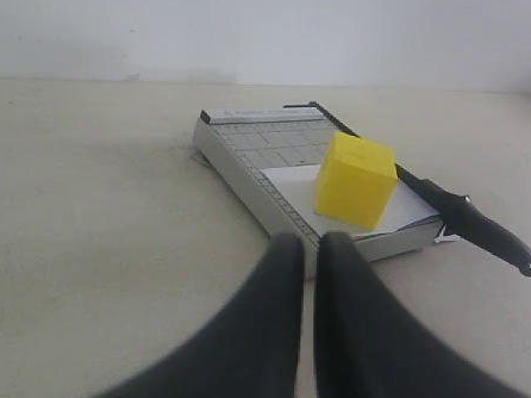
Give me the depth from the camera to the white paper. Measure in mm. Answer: 564
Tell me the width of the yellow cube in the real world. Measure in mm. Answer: 69
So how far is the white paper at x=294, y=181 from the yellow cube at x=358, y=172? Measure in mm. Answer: 81
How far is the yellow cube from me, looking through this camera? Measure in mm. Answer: 510
